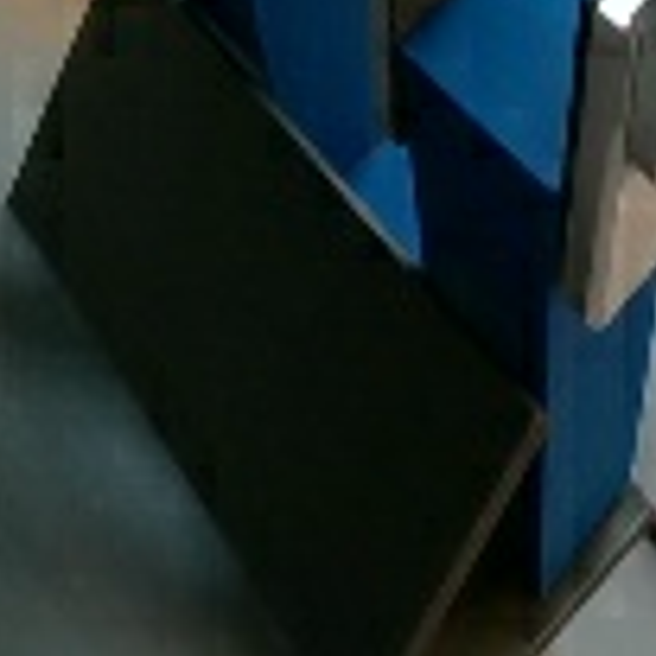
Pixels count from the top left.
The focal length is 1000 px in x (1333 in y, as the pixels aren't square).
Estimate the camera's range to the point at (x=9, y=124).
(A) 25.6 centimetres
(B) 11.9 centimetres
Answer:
A
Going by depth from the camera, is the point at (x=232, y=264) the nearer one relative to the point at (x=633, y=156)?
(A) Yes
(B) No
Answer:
B
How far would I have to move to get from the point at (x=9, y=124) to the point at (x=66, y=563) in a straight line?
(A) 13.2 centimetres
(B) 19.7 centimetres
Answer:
A
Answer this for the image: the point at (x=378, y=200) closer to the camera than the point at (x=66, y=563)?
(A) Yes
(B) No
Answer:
B
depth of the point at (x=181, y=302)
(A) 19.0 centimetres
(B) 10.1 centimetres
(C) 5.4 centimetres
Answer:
A
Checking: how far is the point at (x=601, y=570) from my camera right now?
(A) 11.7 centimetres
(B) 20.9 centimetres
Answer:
B
